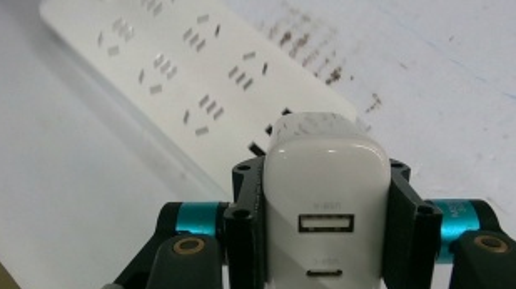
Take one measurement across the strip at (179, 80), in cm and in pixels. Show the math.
True size ≈ 8.4 cm
Opposite edges: (147, 116), (238, 18)
Apparent size = √((238 - 147)² + (116 - 18)²) = 134 px
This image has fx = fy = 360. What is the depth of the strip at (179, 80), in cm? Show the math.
Distance = focal length · true size / apparent size = 360 · 8.4 / 134 = 22.6 cm
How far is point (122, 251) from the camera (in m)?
0.228
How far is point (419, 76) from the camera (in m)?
0.242
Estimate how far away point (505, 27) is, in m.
0.246
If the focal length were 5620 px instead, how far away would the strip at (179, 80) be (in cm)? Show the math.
Distance = focal length · true size / apparent size = 5620 · 8.4 / 134 = 352.3 cm
